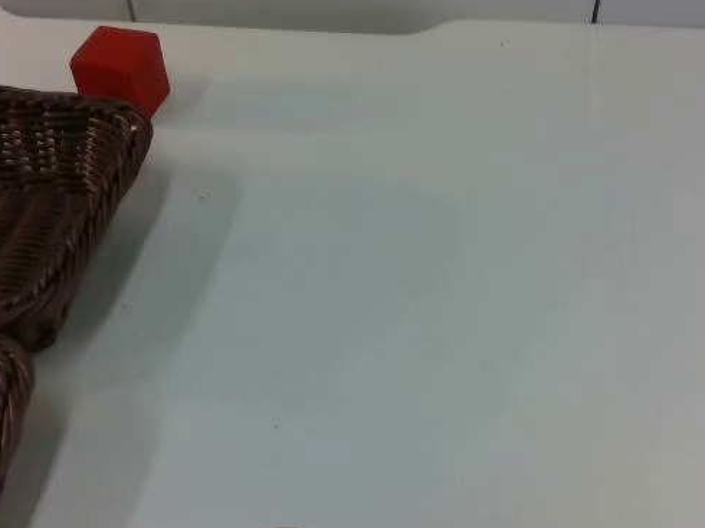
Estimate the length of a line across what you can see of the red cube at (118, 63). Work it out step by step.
Actual span: about 6.6 cm
Opposite edges: (77, 50), (167, 80)
Apparent span = sqrt((167 - 77)^2 + (80 - 50)^2) = 95 px
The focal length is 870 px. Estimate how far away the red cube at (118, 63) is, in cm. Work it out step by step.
Distance from the camera = focal length * actual span / apparent span = 870 * 6.6 / 95 = 60.4 cm
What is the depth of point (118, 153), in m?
0.53
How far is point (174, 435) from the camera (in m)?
0.47
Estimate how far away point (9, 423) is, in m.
0.41
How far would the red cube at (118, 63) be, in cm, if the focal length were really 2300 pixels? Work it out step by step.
Distance from the camera = focal length * actual span / apparent span = 2300 * 6.6 / 95 = 159.8 cm
